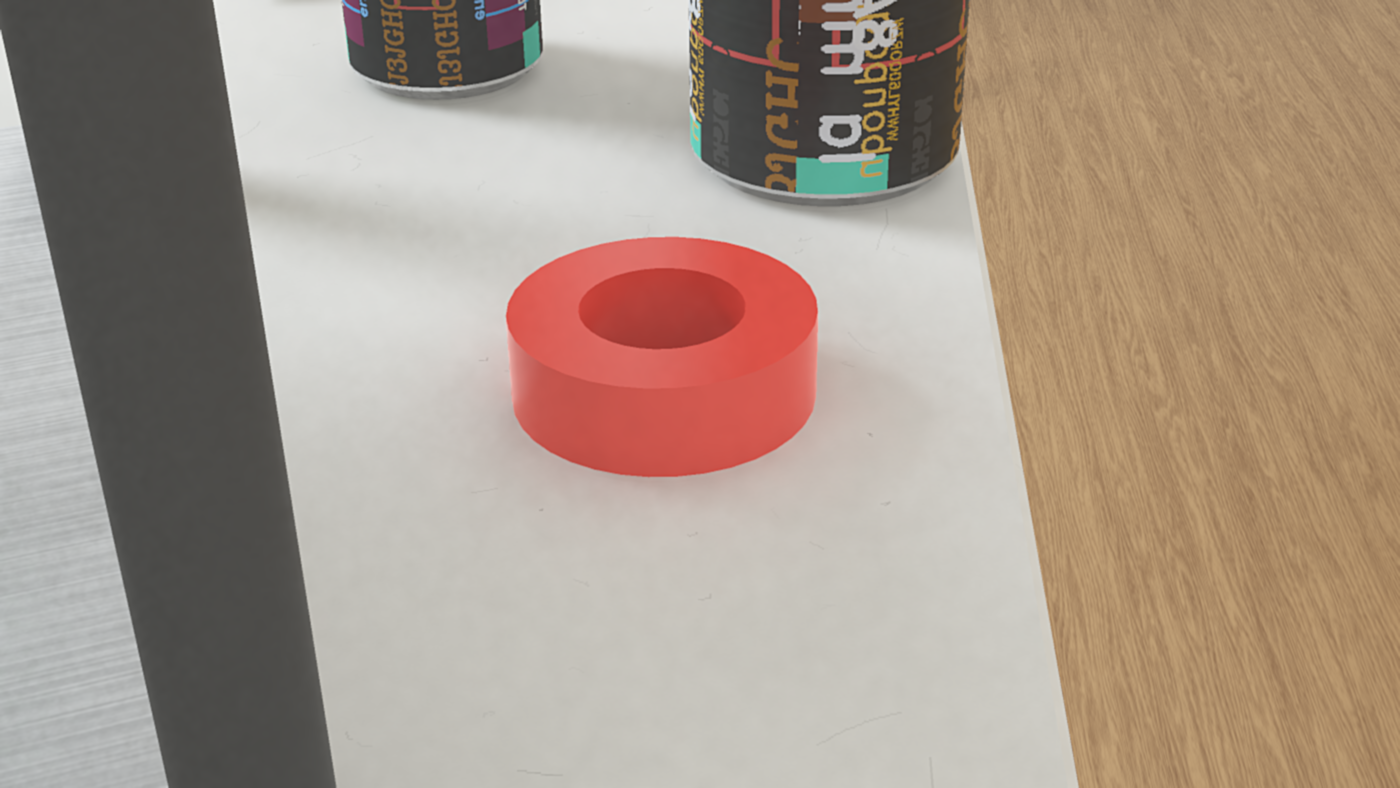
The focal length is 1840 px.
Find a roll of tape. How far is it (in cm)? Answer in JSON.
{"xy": [663, 390], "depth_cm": 32.5}
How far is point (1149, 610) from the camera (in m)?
1.501
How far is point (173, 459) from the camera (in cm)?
19.6
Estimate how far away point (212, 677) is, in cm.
21.1
